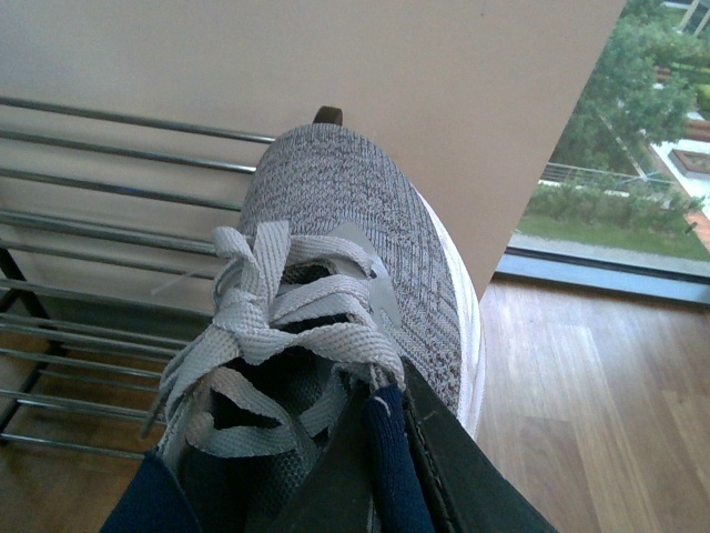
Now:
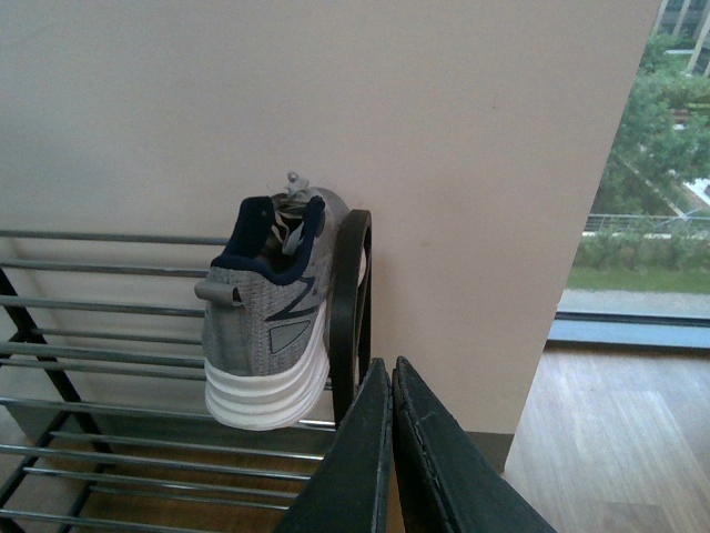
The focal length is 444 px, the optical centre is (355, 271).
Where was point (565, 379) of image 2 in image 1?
[508, 309]
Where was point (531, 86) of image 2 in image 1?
[523, 32]
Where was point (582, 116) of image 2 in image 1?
[565, 69]
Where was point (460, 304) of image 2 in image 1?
hidden
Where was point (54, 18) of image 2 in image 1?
out of view
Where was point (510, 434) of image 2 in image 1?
hidden
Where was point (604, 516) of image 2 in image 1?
[521, 427]
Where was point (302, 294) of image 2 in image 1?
hidden
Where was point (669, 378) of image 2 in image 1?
[600, 319]
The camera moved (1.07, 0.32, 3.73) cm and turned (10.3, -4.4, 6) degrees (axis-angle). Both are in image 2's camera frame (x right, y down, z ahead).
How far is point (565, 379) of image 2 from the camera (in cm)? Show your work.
Match in image 1: (508, 309)
Lens distortion: small
With the camera's turn undone = (508, 309) rotated by (-10.3, 4.4, -6) degrees = (560, 375)
Disparity in x = 560 - 565 = -5 px, too small to triangulate
Depth: about 101.1 cm
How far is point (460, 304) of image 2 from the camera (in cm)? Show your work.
Match in image 1: hidden, so can't triangulate
Depth: about 56.7 cm
